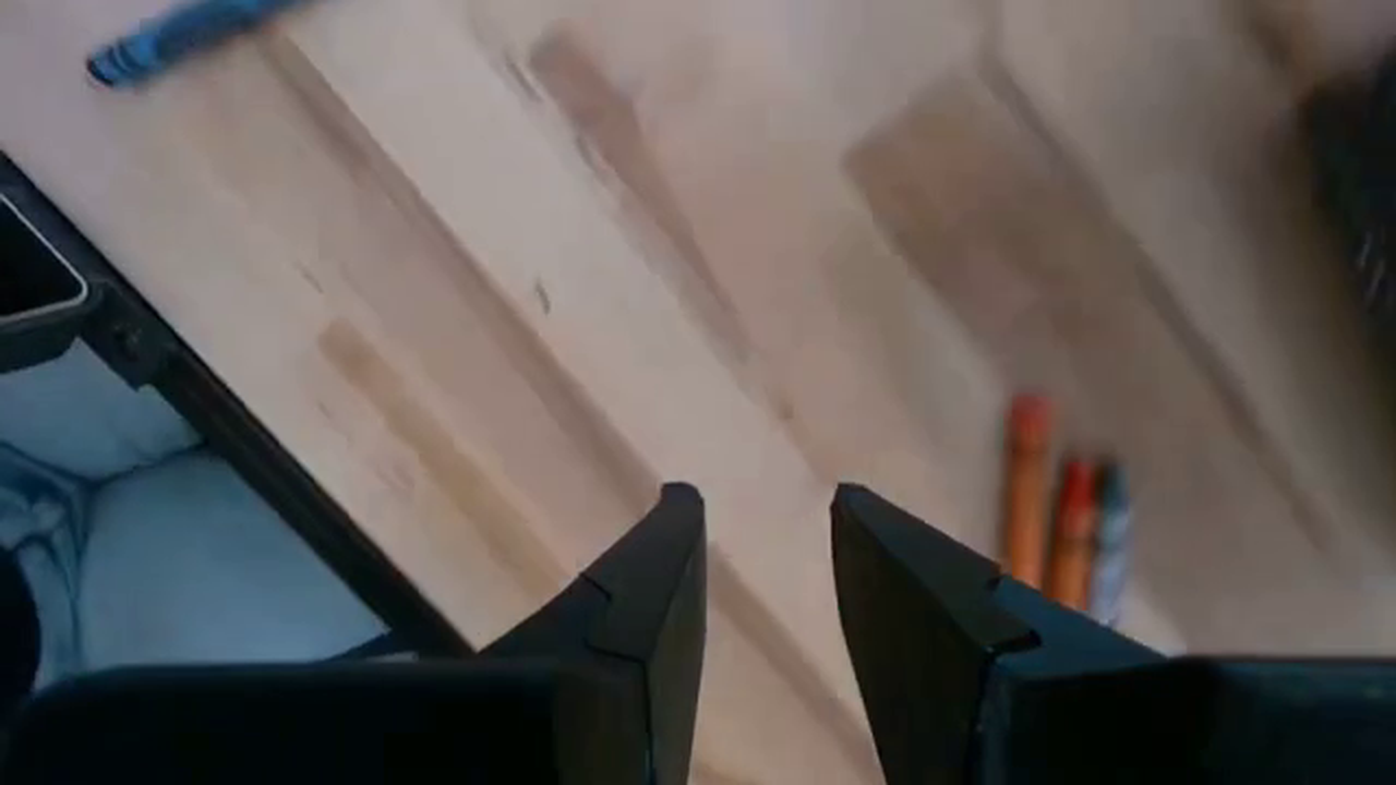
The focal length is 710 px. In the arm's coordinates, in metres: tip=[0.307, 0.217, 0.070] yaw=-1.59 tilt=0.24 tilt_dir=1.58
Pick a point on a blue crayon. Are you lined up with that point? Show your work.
Blue crayon: pixel (201, 35)
Where the gripper would land: (827, 359)
Gap right in the image ≈ -0.156 m
Gap up in the image ≈ 0.076 m
Image right, in the arm's axes = (cos(yaw), sin(yaw)) = (cos(-1.59), sin(-1.59)) = (-0.019, -1.000)
Image up, in the arm's axes = (-sin(yaw), cos(yaw)) = (1.000, -0.019)
Move = gap right · image right + gap up · image up = -0.156 · (-0.019, -1.000) + 0.076 · (1.000, -0.019) = (0.079, 0.155) m
Target = tip + move = (0.307, 0.217) + (0.079, 0.155) = (0.386, 0.372) m
Length of the move = √(0.079² + 0.155²) = 0.174 m
Lined up (within 0.02 m)? 0.174 ≥ 0.02, so no
